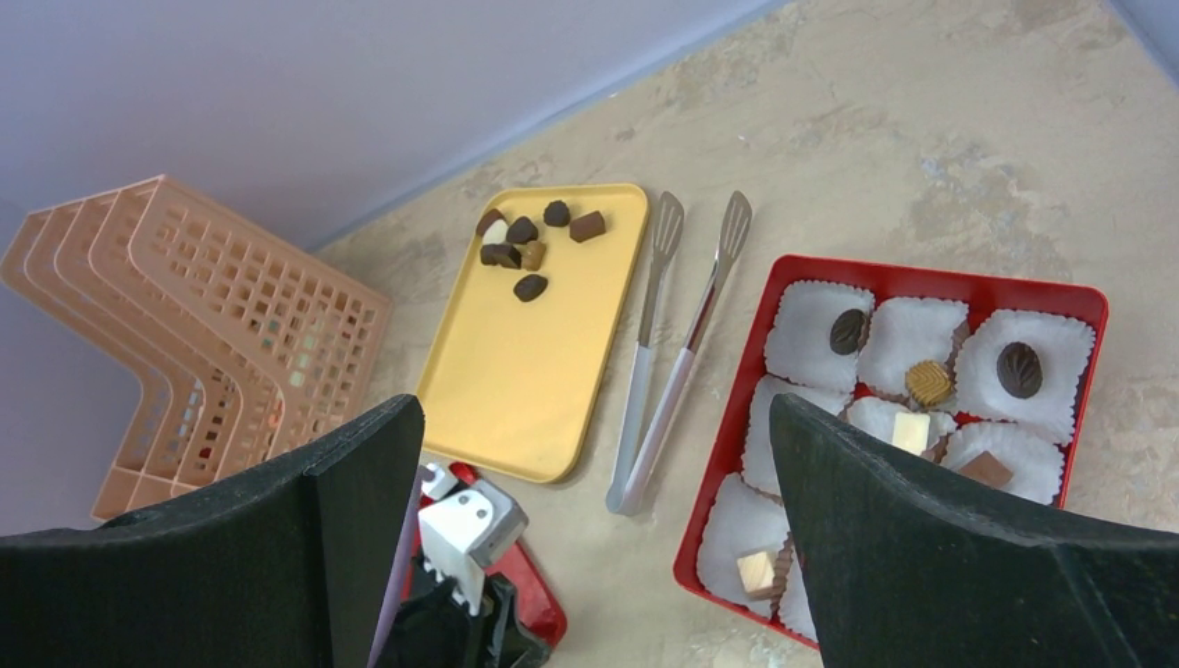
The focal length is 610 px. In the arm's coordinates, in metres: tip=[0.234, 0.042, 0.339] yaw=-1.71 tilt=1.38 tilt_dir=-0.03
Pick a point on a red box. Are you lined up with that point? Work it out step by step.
Red box: pixel (993, 292)
Spot straight below the gripper: (834, 553)
Error right in the picture ≈ 0.131 m
Error up in the picture ≈ 0.150 m
Picture right, in the arm's axes = (cos(yaw), sin(yaw)) = (cos(-1.71), sin(-1.71)) = (-0.139, -0.990)
Picture up, in the arm's axes = (-sin(yaw), cos(yaw)) = (0.990, -0.139)
Move = error right × picture right + error up × picture up = 0.131 × (-0.139, -0.990) + 0.150 × (0.990, -0.139) = (0.130, -0.151) m
Goal = tip + move = (0.234, 0.042) + (0.130, -0.151) = (0.364, -0.109) m
Length of the move = √(0.130² + (-0.151)²) = 0.199 m
Lined up (within 0.02 m)? 0.199 ≥ 0.02, so no
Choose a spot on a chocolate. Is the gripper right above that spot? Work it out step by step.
Chocolate: pixel (1017, 365)
Spot straight below the gripper: (834, 553)
Error right in the picture ≈ 0.134 m
Error up in the picture ≈ 0.105 m
Picture right, in the arm's axes = (cos(yaw), sin(yaw)) = (cos(-1.71), sin(-1.71)) = (-0.139, -0.990)
Picture up, in the arm's axes = (-sin(yaw), cos(yaw)) = (0.990, -0.139)
Move = error right × picture right + error up × picture up = 0.134 × (-0.139, -0.990) + 0.105 × (0.990, -0.139) = (0.085, -0.147) m
Goal = tip + move = (0.234, 0.042) + (0.085, -0.147) = (0.319, -0.105) m
Length of the move = √(0.085² + (-0.147)²) = 0.170 m
Lined up (within 0.02 m)? 0.170 ≥ 0.02, so no
